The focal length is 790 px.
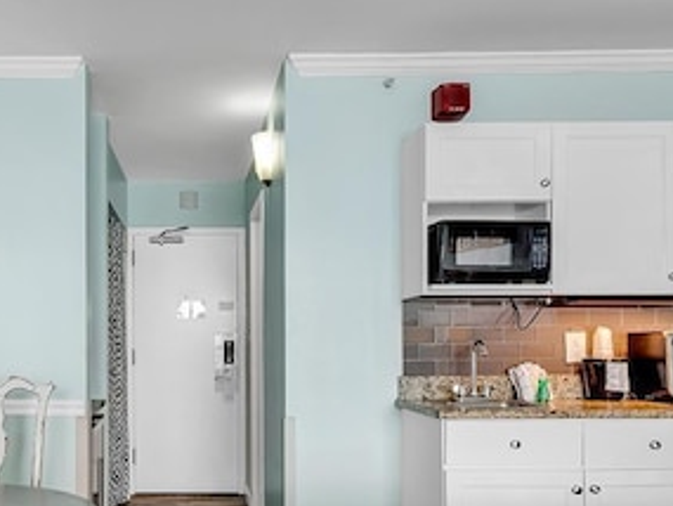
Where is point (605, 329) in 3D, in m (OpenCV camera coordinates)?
(1.13, 0.35, 3.72)

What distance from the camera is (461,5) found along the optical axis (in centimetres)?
323

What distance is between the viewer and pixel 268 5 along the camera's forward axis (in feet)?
10.0

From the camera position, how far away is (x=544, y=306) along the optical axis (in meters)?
3.73

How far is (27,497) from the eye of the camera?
199cm

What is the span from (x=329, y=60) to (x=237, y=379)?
2.96 meters

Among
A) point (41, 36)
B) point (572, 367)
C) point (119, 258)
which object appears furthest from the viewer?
point (119, 258)

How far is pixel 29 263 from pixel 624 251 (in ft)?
8.17

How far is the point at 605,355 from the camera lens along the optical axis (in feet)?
12.1

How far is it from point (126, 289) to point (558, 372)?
3130 mm

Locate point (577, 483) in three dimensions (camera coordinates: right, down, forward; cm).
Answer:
(86, 85, 306)

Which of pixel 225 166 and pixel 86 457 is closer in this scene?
pixel 86 457

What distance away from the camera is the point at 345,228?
11.9 ft

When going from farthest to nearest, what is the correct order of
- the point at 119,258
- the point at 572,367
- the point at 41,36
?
1. the point at 119,258
2. the point at 572,367
3. the point at 41,36

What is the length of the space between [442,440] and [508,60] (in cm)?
174

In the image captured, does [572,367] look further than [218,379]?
No

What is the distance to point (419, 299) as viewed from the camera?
11.7ft

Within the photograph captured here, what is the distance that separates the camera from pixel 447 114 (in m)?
3.53

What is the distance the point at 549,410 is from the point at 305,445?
102cm

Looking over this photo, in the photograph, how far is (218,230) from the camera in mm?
5991

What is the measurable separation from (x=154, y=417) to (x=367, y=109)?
10.4ft

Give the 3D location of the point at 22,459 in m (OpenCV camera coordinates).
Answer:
(-1.39, 0.92, 3.26)
